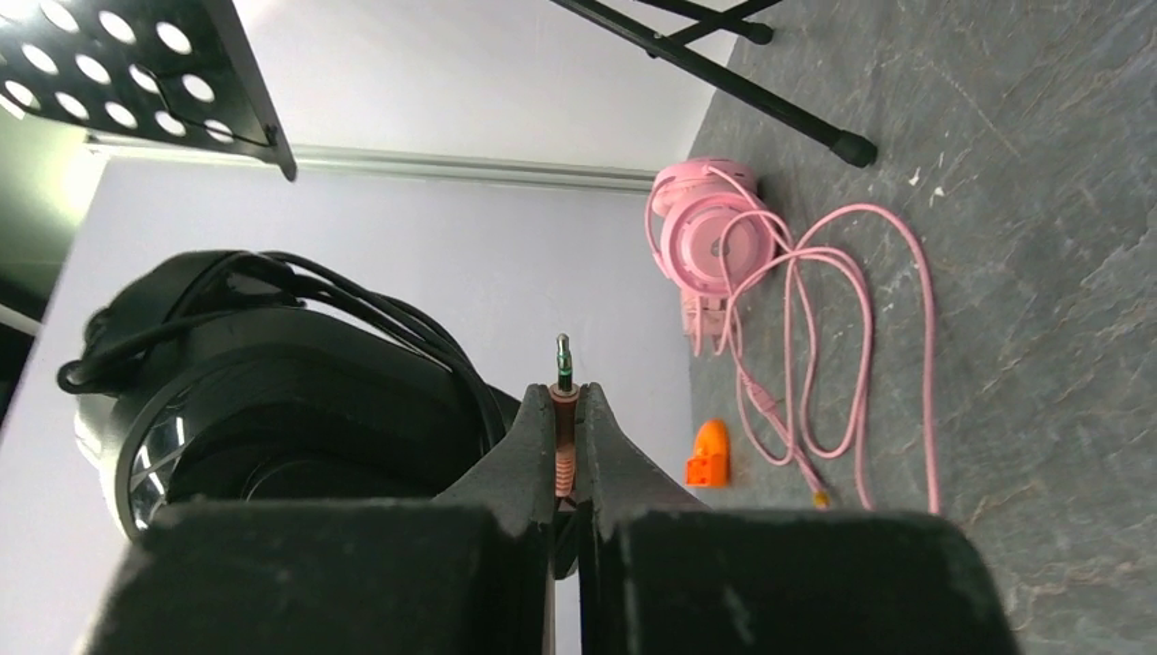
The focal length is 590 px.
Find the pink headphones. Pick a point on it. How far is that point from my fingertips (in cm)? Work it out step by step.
Where the fingertips would meet: pixel (569, 396), depth: about 15.0 cm
Pink headphones: pixel (704, 187), depth: about 53.3 cm
Ahead = object depth - fingertip depth = 53.3 - 15.0 = 38.3 cm
Right of the fingertips: about 11.8 cm
Down from the fingertips: about -14.5 cm
Total distance = sqrt(ahead^2 + right^2 + down^2) = sqrt(38.3^2 + 11.8^2 + (-14.5)^2) = 42.6 cm
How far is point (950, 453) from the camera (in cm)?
30.0
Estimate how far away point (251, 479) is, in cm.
14.5
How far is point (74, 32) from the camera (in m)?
0.430
